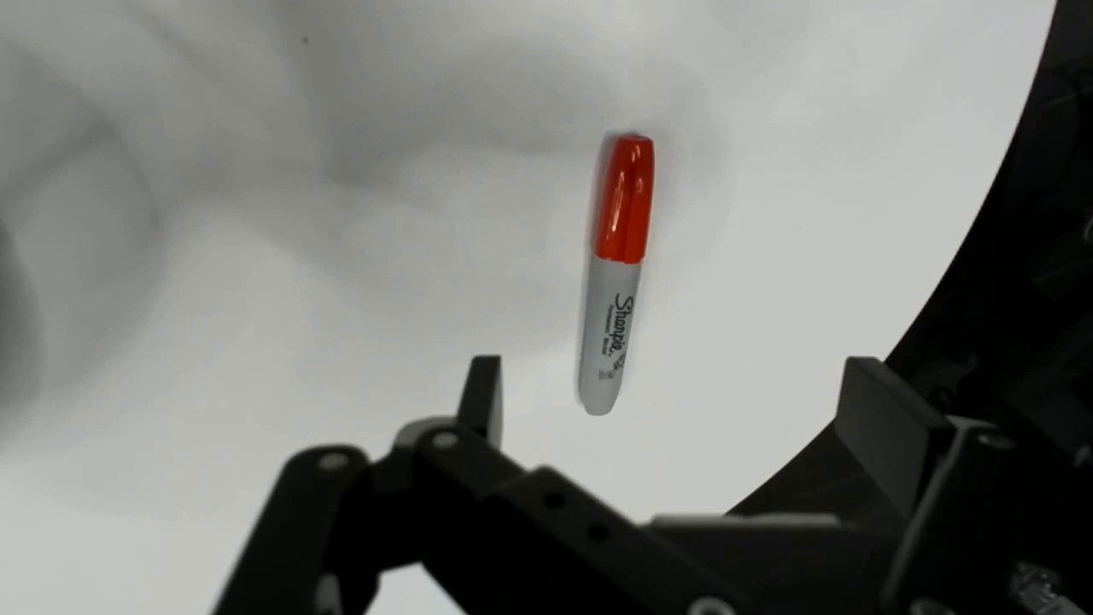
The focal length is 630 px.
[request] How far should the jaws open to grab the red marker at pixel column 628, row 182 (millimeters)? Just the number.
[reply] 21
